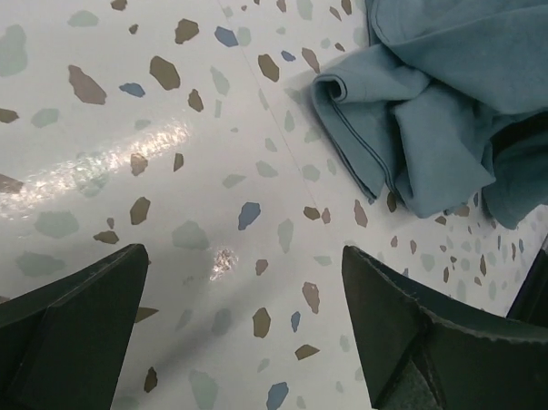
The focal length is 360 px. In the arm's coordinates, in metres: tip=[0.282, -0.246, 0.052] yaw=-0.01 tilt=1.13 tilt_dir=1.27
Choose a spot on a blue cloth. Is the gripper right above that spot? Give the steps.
Blue cloth: pixel (452, 70)
Spot straight below the gripper: (204, 256)
Offset right in the image ≈ 0.159 m
Offset up in the image ≈ 0.131 m
Image right, in the arm's axes = (cos(yaw), sin(yaw)) = (cos(-0.01), sin(-0.01)) = (1.000, -0.010)
Image up, in the arm's axes = (-sin(yaw), cos(yaw)) = (0.010, 1.000)
Move = offset right * image right + offset up * image up = 0.159 * (1.000, -0.010) + 0.131 * (0.010, 1.000) = (0.160, 0.129) m
Target = tip + move = (0.282, -0.246) + (0.160, 0.129) = (0.442, -0.117) m
Distance to move = sqrt(0.160^2 + 0.129^2) = 0.206 m
Lined up (within 0.02 m)? 0.206 >= 0.02, so no
